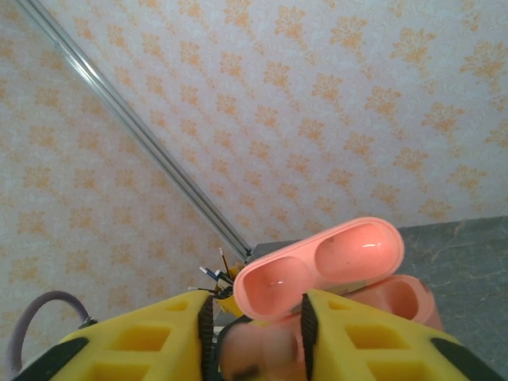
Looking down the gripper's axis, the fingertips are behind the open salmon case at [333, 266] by 17 millimetres.
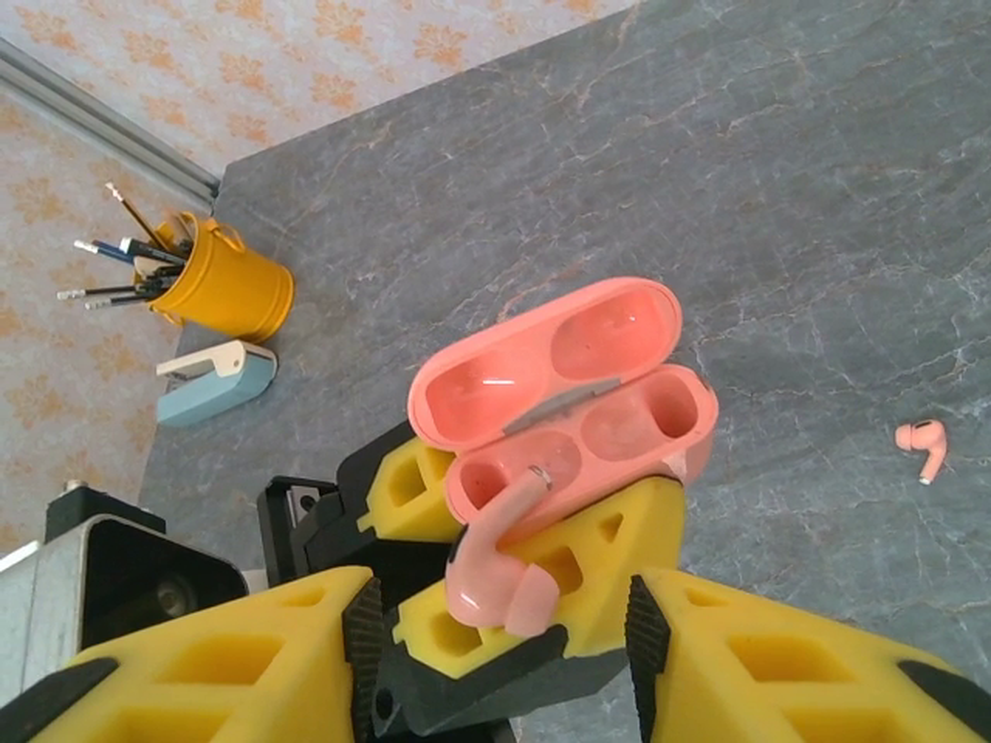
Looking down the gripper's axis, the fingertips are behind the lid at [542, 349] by 45 millimetres.
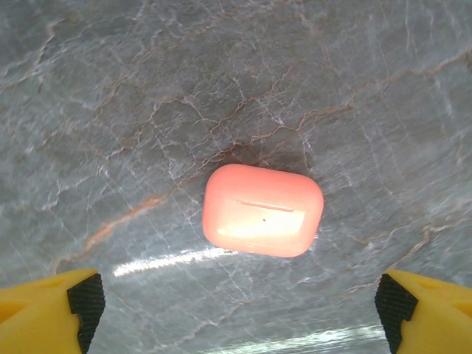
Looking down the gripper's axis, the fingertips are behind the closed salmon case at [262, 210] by 49 millimetres.
